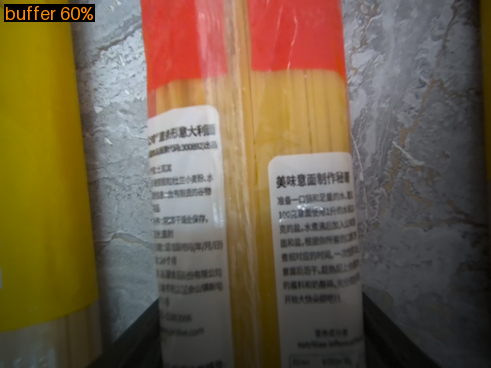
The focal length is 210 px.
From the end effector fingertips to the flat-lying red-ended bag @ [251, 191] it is 5.6 cm.
